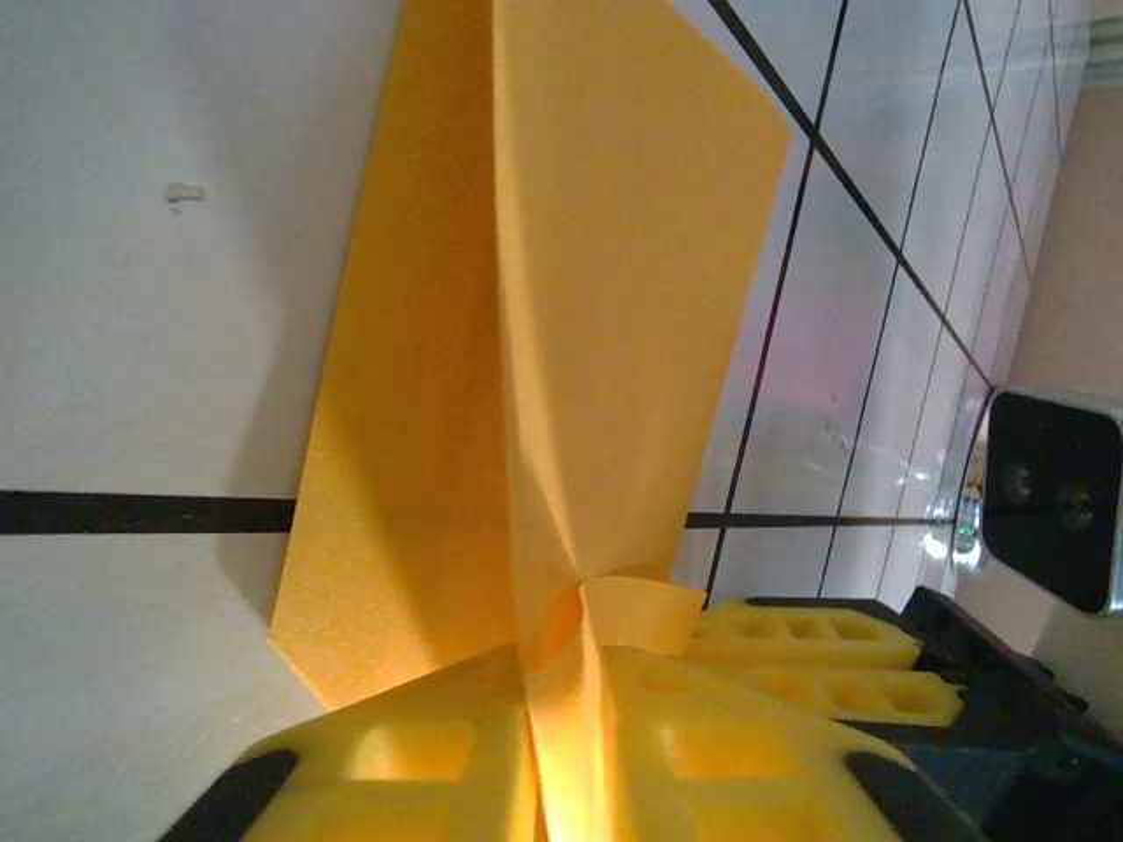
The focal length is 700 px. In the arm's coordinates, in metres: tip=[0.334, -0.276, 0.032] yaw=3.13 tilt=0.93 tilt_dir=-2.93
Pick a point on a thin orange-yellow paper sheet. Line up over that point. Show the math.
Thin orange-yellow paper sheet: at (574, 167)
Where the gripper would land: (458, 624)
Offset right in the image ≈ 0.027 m
Offset up in the image ≈ 0.068 m
Image right, in the arm's axes = (cos(yaw), sin(yaw)) = (cos(3.13), sin(3.13)) = (-1.000, 0.012)
Image up, in the arm's axes = (-sin(yaw), cos(yaw)) = (-0.012, -1.000)
Move = offset right × image right + offset up × image up = 0.027 × (-1.000, 0.012) + 0.068 × (-0.012, -1.000) = (-0.028, -0.068) m
Target = tip + move = (0.334, -0.276) + (-0.028, -0.068) = (0.306, -0.344) m
Distance to move = √((-0.028)² + (-0.068)²) = 0.074 m
Lined up before the move (within 0.02 m)? 0.074 ≥ 0.02, so no
